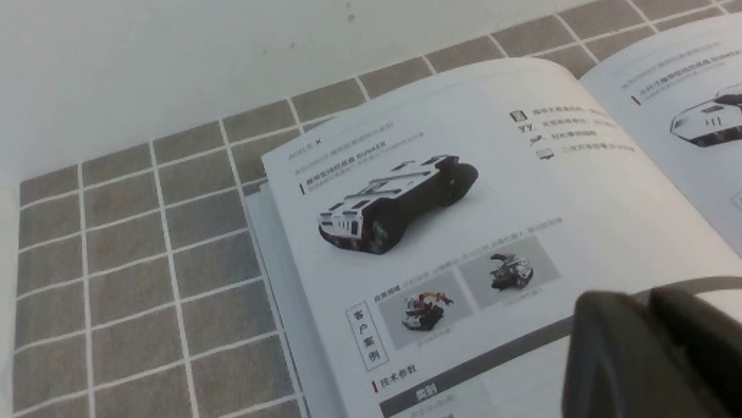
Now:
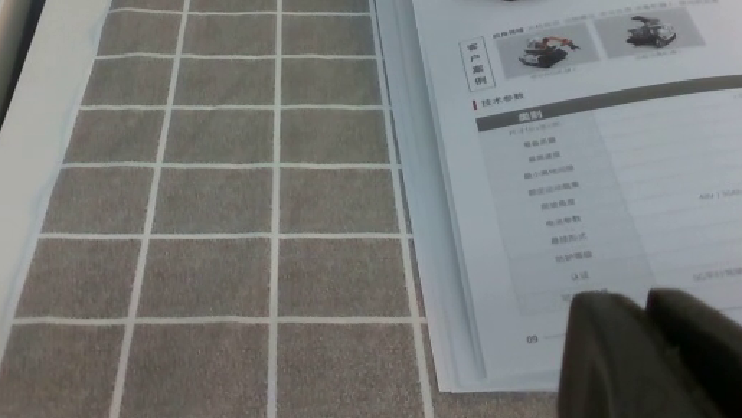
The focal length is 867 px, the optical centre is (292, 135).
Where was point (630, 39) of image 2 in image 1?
[494, 283]
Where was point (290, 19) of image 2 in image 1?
[189, 307]
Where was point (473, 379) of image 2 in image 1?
out of view
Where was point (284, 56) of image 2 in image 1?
[192, 358]
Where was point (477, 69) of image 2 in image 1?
[368, 342]
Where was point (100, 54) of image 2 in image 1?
[16, 410]
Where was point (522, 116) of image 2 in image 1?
[419, 393]
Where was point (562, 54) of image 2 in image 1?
[439, 311]
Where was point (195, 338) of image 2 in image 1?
out of view
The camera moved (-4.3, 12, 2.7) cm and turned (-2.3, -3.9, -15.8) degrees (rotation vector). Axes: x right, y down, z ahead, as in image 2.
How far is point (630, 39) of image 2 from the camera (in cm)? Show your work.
In image 1: (494, 283)
Lens distortion: small
With the camera's turn undone = (494, 283) rotated by (2.3, 3.9, 15.8) degrees = (511, 308)
Disparity in y = 308 - 39 = 269 px
Pixels from centre = 308 - 135 = 173 px
Depth = (focal length · move down - pixels from centre · move ahead) / disparity = (867 · 12 - 173 · 2.7) / 269 = (10404 - 467.1) / 269 = 9936.9 / 269 = 36.9 cm
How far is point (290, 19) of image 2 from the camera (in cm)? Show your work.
In image 1: (189, 307)
Lens distortion: small
With the camera's turn undone = (189, 307) rotated by (2.3, 3.9, 15.8) degrees = (211, 244)
Disparity in y = 244 - 19 = 225 px
Pixels from centre = 244 - 135 = 109 px
Depth = (focal length · move down - pixels from centre · move ahead) / disparity = (867 · 12 - 109 · 2.7) / 225 = (10404 - 294.3) / 225 = 10109.7 / 225 = 44.9 cm
